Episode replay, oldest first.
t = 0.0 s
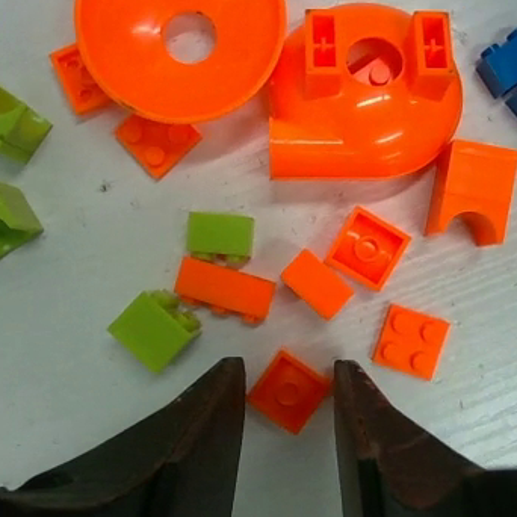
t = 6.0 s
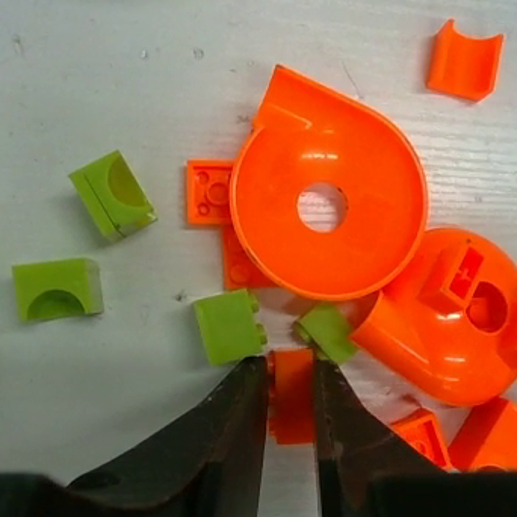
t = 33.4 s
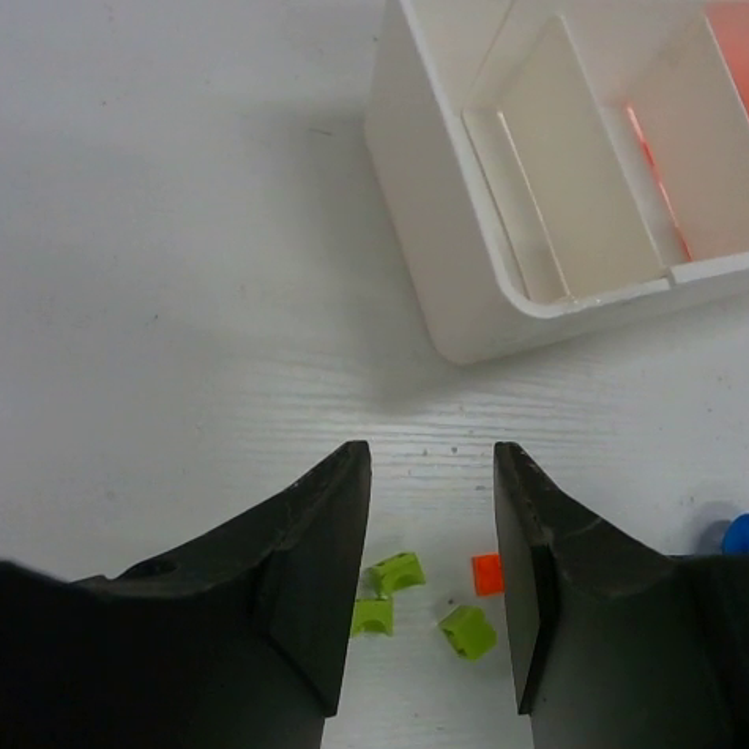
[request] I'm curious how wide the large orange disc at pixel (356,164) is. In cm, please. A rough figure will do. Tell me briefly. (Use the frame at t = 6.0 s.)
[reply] Close to 5 cm.
